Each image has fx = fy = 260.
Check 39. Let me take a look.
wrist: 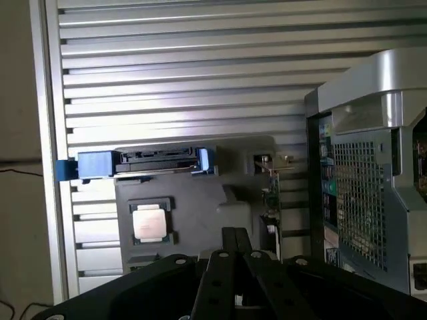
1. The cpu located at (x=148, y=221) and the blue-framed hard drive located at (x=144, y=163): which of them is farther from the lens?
The cpu.
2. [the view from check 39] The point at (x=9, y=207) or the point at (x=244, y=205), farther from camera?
The point at (x=9, y=207).
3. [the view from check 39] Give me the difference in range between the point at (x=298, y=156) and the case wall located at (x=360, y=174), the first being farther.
0.108 meters.
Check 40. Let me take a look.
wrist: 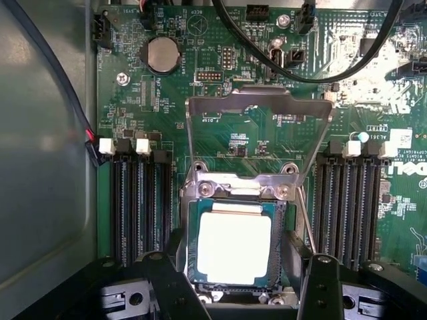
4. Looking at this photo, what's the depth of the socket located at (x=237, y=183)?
0.150 meters.
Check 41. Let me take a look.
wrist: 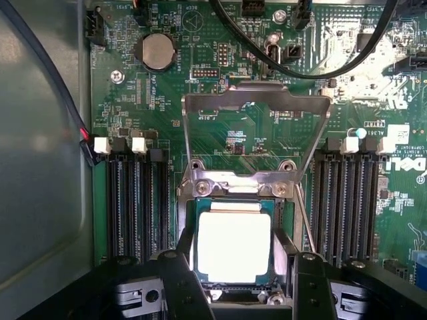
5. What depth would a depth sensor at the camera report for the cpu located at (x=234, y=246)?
0.136 meters.
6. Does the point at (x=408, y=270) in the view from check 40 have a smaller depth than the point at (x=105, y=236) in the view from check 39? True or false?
True.
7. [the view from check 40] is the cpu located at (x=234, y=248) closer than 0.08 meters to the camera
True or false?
False.
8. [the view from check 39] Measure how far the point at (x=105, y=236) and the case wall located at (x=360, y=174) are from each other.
0.323 meters.
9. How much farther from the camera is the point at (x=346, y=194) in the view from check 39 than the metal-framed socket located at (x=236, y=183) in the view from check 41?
0.129 meters.
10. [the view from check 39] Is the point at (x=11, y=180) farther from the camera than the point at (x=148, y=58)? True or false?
True.
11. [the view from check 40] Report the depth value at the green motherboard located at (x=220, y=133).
0.159 meters.
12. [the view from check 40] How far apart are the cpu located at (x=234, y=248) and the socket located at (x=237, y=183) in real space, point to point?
0.037 meters.
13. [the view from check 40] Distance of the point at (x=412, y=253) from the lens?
0.163 meters.
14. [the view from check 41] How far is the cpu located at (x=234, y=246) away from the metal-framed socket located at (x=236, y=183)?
0.035 meters.
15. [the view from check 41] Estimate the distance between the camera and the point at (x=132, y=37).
0.153 meters.
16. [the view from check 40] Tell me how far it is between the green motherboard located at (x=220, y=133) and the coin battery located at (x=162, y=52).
0.058 meters.
